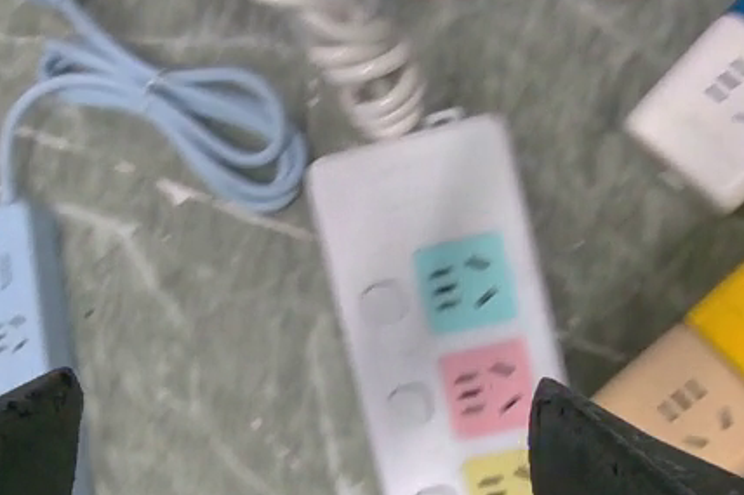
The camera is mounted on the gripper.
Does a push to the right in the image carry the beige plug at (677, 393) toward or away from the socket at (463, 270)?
away from
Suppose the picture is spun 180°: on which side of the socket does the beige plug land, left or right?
left
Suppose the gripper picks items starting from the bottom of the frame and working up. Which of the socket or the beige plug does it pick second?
the socket
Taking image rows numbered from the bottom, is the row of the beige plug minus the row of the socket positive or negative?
negative
